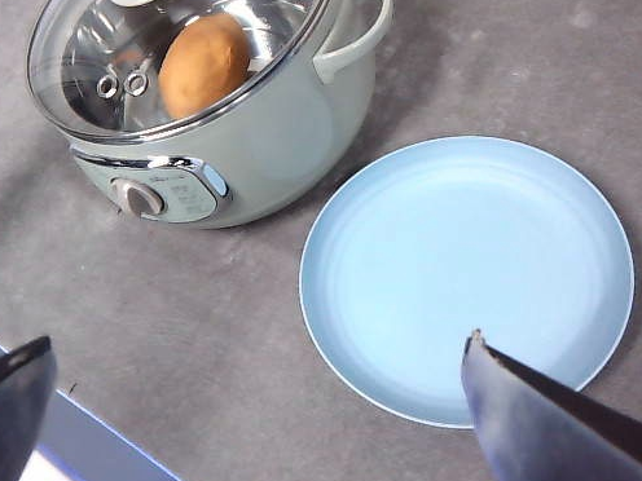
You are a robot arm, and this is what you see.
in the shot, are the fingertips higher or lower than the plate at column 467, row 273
lower
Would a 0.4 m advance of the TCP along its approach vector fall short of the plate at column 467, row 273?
nope
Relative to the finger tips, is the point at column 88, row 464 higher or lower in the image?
lower
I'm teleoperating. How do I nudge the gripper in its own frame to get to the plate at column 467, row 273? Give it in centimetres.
13.7 cm right / 8.8 cm down / 23.6 cm forward
